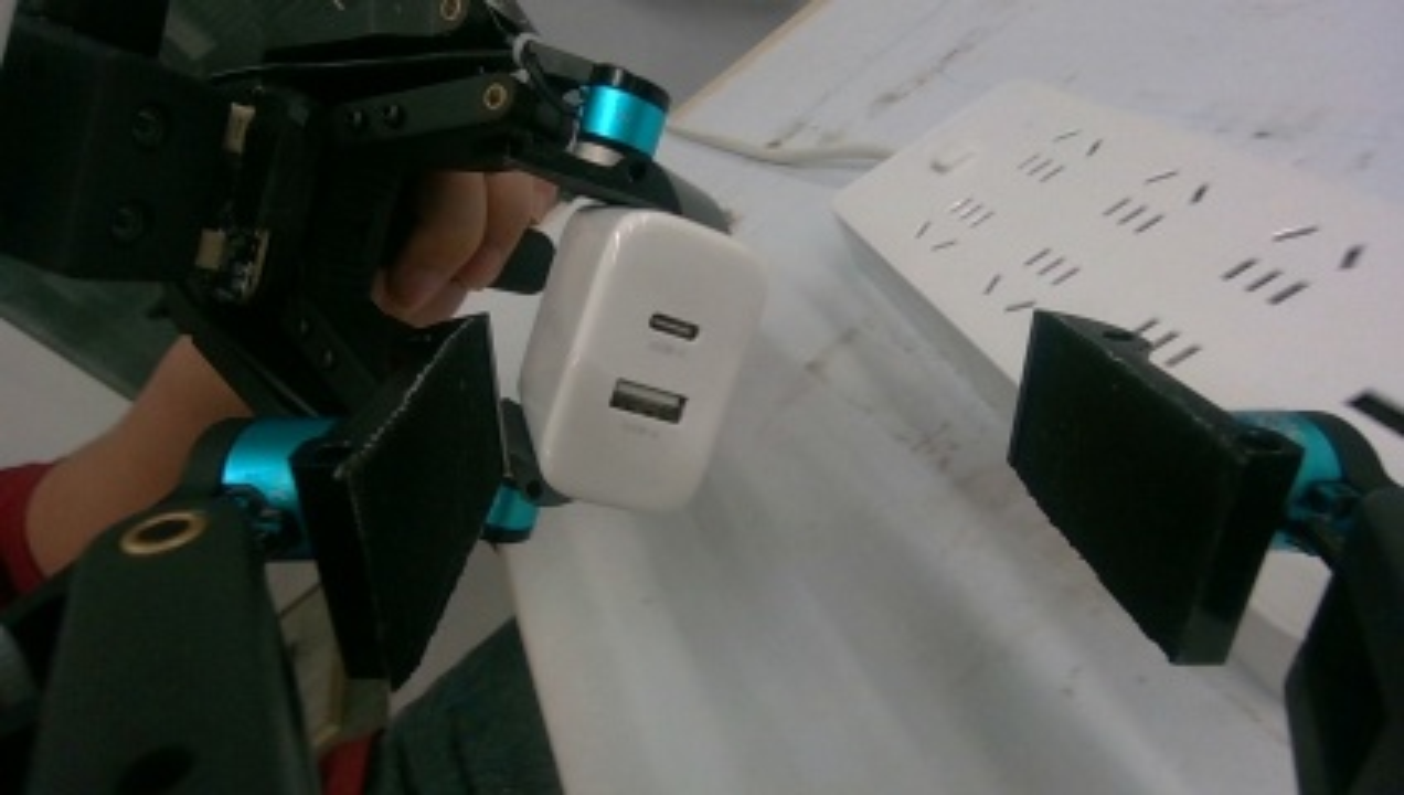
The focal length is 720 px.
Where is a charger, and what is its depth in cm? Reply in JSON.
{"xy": [647, 356], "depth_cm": 12.1}
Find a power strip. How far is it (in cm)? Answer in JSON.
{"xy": [1160, 216], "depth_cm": 19.1}
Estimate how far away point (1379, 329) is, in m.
0.14
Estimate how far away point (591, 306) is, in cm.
11.7
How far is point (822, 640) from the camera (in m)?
0.20
